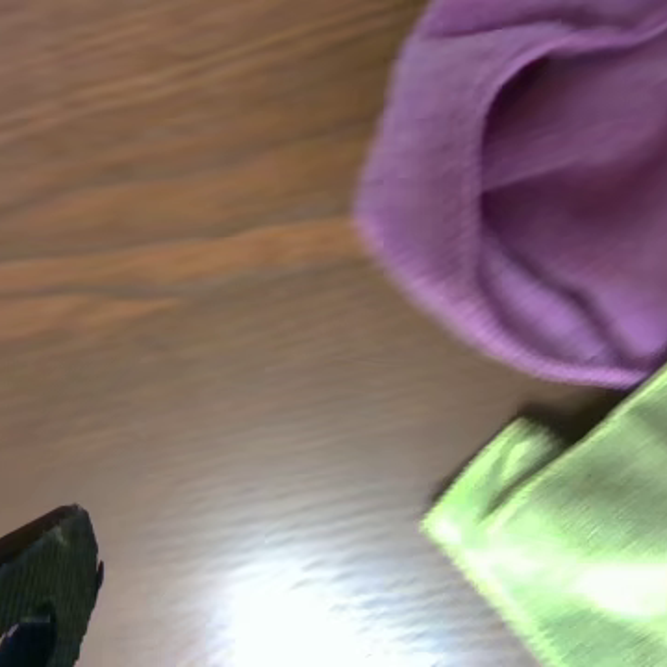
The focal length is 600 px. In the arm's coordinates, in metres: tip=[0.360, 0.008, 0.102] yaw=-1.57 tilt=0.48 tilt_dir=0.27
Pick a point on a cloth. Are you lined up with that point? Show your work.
Cloth: pixel (625, 139)
Spot straight below the gripper: (424, 442)
Offset right in the picture ≈ 0.056 m
Offset up in the picture ≈ 0.088 m
Picture right, in the arm's axes = (cos(yaw), sin(yaw)) = (cos(-1.57), sin(-1.57)) = (0.001, -1.000)
Picture up, in the arm's axes = (-sin(yaw), cos(yaw)) = (1.000, 0.001)
Move = offset right * picture right + offset up * picture up = 0.056 * (0.001, -1.000) + 0.088 * (1.000, 0.001) = (0.088, -0.056) m
Goal = tip + move = (0.360, 0.008) + (0.088, -0.056) = (0.448, -0.048) m
Length of the move = sqrt(0.088^2 + (-0.056)^2) = 0.104 m
Lined up (within 0.02 m)? 0.104 >= 0.02, so no
